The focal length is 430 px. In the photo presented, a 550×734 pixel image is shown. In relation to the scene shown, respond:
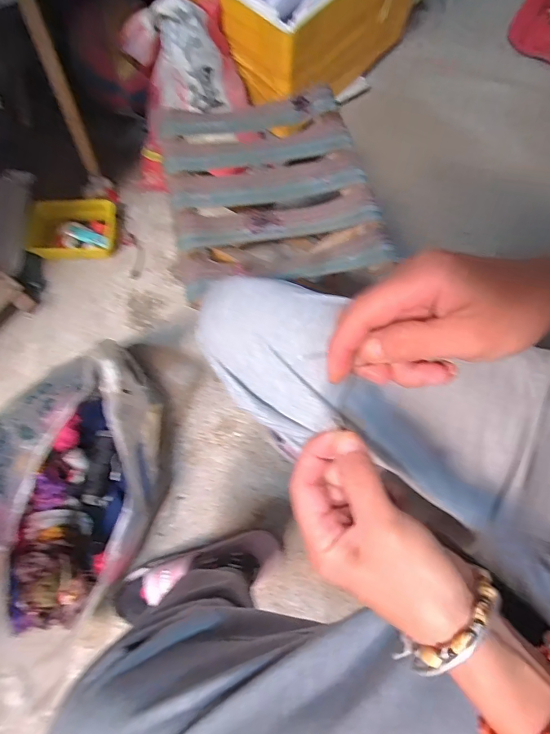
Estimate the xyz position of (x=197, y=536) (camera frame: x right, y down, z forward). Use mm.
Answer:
(-124, 270, 692)

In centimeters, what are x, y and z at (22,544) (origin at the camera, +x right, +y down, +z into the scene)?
(-33.6, 23.6, 57.7)

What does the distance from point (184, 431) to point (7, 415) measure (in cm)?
26.8

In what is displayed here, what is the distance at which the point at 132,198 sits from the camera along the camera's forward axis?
0.918 meters

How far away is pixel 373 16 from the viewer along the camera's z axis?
0.918m

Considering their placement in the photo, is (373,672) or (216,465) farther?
(216,465)

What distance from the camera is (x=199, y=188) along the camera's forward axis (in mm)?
560

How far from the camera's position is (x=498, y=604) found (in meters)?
0.217

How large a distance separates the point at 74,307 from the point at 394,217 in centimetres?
69.2

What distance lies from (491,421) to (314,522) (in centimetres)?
21.1

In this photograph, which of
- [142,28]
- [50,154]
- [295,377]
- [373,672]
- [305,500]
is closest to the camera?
[305,500]

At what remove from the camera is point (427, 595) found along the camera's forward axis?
8.24 inches

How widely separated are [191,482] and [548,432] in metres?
0.540

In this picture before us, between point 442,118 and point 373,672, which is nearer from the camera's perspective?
point 373,672

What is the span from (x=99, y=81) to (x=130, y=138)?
0.358 feet

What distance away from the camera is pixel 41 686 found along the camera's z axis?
531 millimetres

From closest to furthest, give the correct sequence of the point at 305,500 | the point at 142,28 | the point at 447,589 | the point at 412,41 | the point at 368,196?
1. the point at 447,589
2. the point at 305,500
3. the point at 368,196
4. the point at 142,28
5. the point at 412,41

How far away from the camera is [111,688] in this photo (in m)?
0.261

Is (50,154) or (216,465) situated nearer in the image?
(216,465)

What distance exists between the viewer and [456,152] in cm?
96.9

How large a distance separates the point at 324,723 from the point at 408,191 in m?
0.941

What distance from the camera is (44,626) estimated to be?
0.588m

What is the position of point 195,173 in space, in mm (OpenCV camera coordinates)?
(-106, -259, 579)
